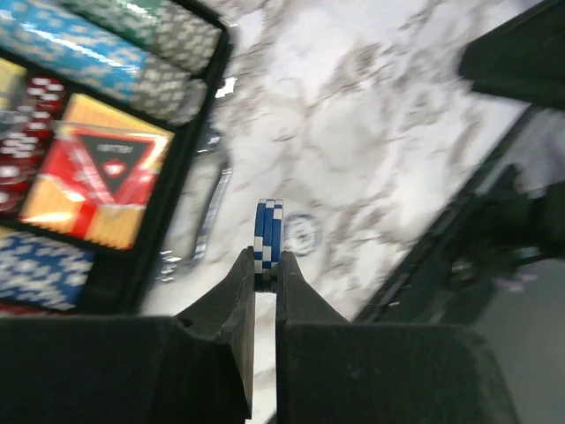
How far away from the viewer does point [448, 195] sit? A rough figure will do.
44 centimetres
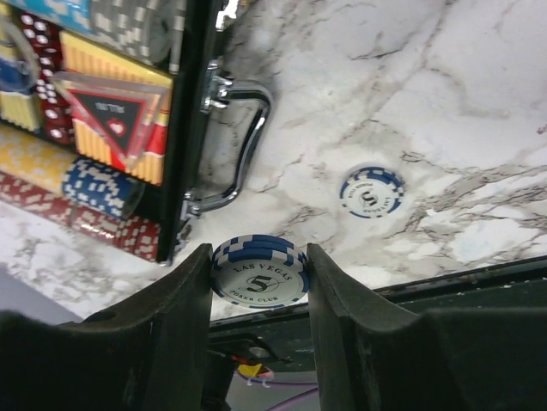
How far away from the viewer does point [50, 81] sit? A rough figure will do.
21 centimetres
